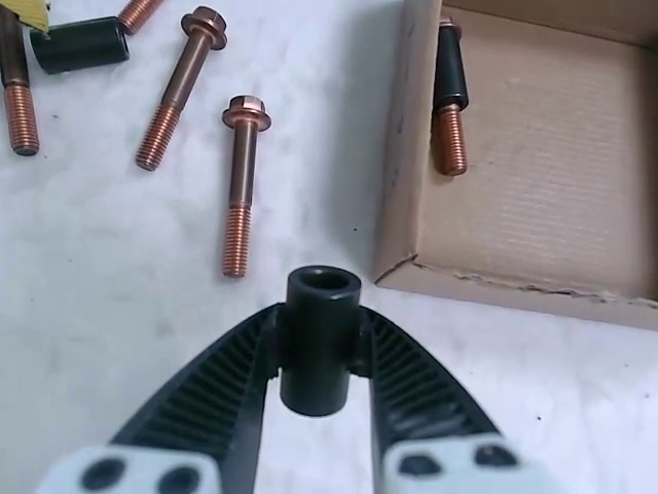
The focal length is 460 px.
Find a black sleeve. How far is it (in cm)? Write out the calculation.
Pixel: (321, 303)
Edge pixels: (274, 342), (369, 339)
Span in pixels = sqrt((369 - 274)**2 + (342 - 339)**2) = 95 px
True span ~ 2.5 cm
Distance = focal length * true span / span in pixels = 460 * 2.5 / 95 = 12.1 cm
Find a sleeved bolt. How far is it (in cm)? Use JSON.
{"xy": [447, 98], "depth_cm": 20.2}
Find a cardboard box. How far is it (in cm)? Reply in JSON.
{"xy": [565, 166], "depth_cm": 21.8}
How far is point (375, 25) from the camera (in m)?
0.228
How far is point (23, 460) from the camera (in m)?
0.161
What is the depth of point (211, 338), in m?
0.181
